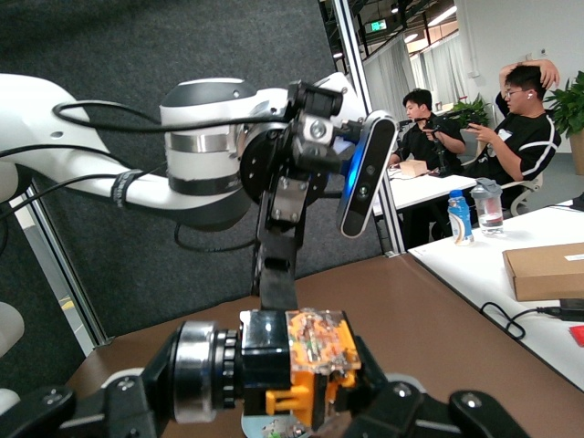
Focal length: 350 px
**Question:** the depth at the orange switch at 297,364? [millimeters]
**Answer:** The depth is 119 mm.

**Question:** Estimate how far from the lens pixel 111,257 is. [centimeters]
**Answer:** 130.6 cm or so.

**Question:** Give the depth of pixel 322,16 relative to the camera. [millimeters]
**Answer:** That's 1244 mm.

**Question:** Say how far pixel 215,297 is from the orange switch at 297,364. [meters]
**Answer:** 1.302 m or so.

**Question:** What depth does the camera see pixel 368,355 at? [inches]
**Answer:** 5.3 in or so.

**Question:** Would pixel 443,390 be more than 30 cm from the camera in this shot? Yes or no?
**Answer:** Yes

